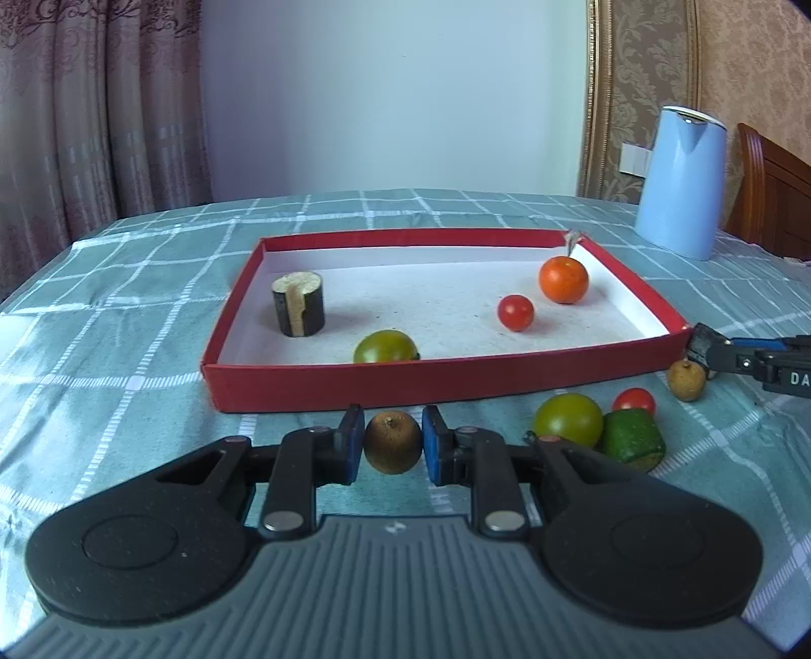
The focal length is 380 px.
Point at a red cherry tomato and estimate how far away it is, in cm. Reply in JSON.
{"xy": [516, 312], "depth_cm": 25.2}
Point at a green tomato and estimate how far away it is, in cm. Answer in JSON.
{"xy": [573, 417], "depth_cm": 15.5}
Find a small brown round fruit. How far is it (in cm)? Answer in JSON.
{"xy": [393, 440], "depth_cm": 12.6}
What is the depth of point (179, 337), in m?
0.243
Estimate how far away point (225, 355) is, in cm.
20.5
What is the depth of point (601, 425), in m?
0.156
